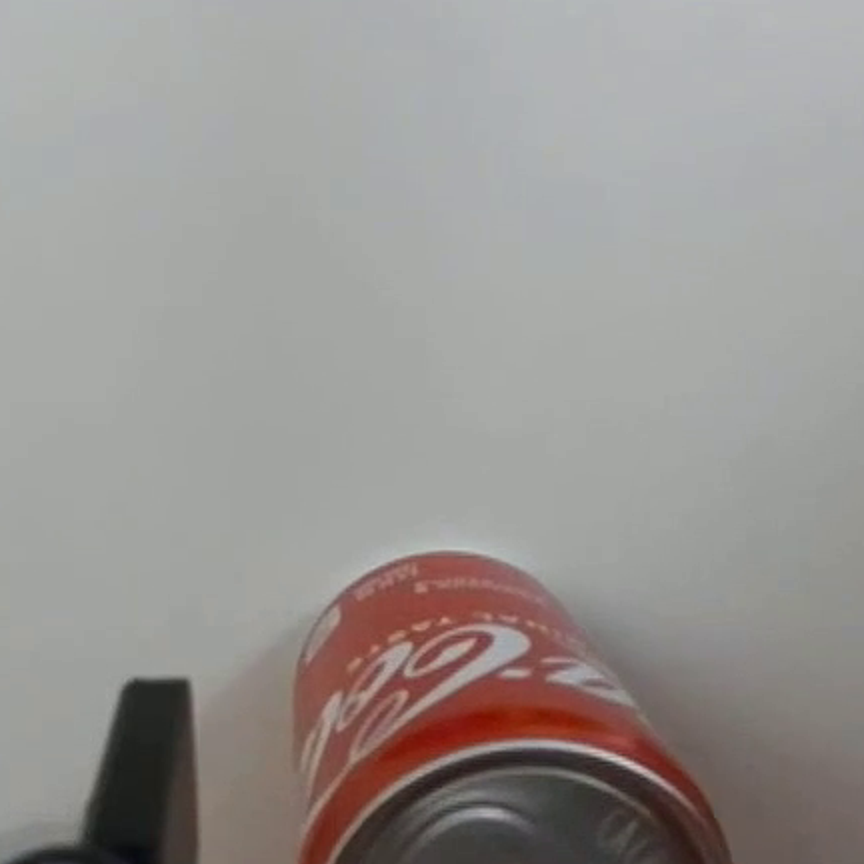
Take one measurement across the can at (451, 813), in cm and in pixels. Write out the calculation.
Actual span ≈ 4.9 cm
Edges: (300, 842), (683, 769)
Span in the image = √((683 - 300)² + (842 - 769)²) = 390 px
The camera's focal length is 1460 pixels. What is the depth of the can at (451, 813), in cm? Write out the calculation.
Depth = focal length × actual span / span in the image = 1460 × 4.9 / 390 = 18.3 cm
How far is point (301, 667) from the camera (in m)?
0.274
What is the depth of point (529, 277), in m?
0.266
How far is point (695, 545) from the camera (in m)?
0.279
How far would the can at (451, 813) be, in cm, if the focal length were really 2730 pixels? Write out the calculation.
Depth = focal length × actual span / span in the image = 2730 × 4.9 / 390 = 34.3 cm
